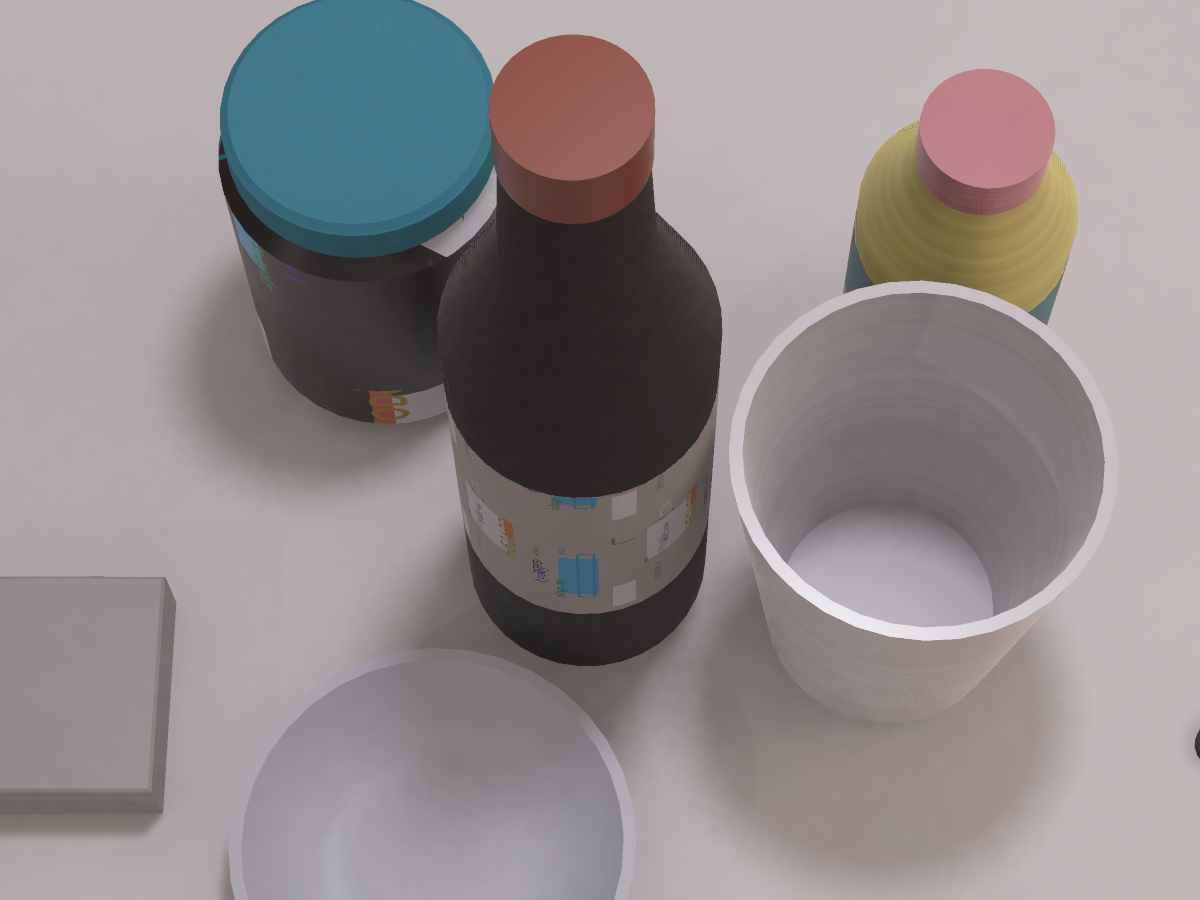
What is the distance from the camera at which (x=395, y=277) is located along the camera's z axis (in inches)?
26.05

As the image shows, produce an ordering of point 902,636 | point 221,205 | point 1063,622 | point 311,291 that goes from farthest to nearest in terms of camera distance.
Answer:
point 221,205
point 1063,622
point 311,291
point 902,636

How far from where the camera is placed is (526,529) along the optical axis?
0.64 meters

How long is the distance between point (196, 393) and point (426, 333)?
0.09 m

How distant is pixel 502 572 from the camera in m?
0.68

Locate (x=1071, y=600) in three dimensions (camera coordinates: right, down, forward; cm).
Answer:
(11.9, 3.8, 72.5)

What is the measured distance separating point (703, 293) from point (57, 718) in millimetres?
207

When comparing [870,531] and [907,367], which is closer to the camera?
[907,367]

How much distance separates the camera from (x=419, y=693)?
0.70m

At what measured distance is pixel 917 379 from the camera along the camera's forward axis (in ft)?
2.22

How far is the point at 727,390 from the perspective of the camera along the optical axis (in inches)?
29.45

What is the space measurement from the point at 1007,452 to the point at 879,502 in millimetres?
54

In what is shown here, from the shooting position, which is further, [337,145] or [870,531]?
[870,531]

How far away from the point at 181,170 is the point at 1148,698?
0.953 feet

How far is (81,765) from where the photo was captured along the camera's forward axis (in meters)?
0.69

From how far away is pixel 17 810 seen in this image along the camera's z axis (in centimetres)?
70.3

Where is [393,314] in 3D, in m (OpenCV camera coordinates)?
(-0.049, -0.032, 0.679)

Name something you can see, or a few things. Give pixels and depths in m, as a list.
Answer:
- cup (916,490): 0.722 m
- bottle (581,368): 0.573 m
